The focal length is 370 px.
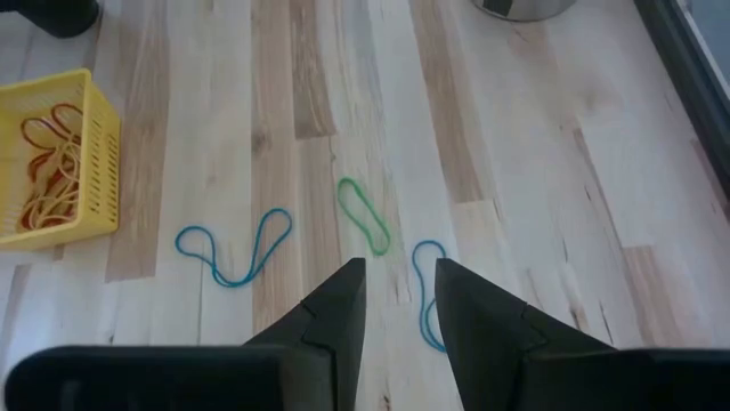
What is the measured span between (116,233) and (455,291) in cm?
35.3

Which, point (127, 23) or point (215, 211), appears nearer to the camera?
point (215, 211)

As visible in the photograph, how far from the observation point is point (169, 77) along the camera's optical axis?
1.285 feet

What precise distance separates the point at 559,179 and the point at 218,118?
326 mm

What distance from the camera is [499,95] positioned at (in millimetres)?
353

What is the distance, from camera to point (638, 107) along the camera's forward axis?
337mm

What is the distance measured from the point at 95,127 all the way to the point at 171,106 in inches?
2.96

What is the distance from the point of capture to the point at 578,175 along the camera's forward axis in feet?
1.05

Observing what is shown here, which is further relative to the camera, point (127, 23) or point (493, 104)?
point (127, 23)

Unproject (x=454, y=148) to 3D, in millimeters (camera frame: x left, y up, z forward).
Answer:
(-80, 54, 338)

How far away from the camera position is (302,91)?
372mm

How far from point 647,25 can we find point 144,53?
0.53 meters

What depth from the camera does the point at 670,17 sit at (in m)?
0.35

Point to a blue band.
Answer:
[428,293]

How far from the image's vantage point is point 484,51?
0.37 metres

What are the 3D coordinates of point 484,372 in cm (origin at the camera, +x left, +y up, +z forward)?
(-2.3, -3.3, 7.3)

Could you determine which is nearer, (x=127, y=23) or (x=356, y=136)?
(x=356, y=136)

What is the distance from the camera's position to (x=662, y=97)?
338 mm
